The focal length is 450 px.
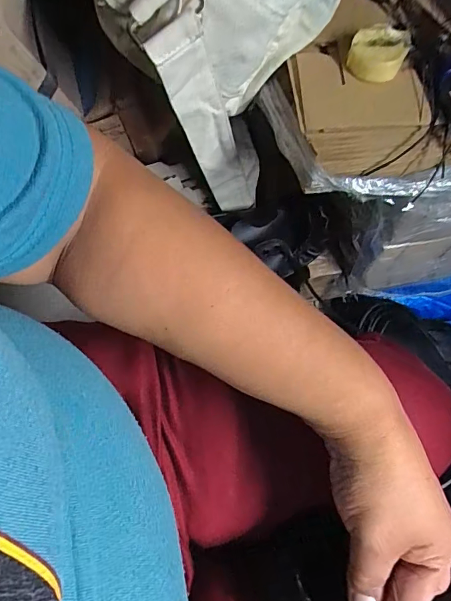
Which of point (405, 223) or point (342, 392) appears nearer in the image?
point (342, 392)

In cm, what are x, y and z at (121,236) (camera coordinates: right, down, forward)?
(-5.1, -3.1, 21.6)

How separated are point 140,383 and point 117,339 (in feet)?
0.108

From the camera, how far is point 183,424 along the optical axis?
0.967 feet

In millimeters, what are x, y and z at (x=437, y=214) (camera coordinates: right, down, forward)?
(202, -81, 423)

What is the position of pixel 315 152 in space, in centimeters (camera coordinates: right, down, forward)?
(7.7, -12.8, 38.4)

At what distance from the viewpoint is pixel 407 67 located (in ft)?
1.276

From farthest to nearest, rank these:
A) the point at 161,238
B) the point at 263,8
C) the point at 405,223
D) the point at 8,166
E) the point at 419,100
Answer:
the point at 405,223
the point at 419,100
the point at 263,8
the point at 161,238
the point at 8,166

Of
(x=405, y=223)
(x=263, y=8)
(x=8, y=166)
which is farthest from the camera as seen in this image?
(x=405, y=223)

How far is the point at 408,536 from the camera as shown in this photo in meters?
0.228

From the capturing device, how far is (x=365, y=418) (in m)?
0.228

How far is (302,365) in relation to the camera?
228mm

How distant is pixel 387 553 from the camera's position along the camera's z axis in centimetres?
23.0

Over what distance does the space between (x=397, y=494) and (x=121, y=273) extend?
178 mm

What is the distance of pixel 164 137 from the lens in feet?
1.846

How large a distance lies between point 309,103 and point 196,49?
10.4cm

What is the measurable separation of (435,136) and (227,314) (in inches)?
11.02

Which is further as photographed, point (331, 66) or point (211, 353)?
point (331, 66)

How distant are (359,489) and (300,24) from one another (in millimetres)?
368

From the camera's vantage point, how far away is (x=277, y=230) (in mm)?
596

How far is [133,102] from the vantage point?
0.499 m

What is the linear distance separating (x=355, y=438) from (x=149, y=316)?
0.124 meters

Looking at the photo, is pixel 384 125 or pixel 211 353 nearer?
pixel 211 353
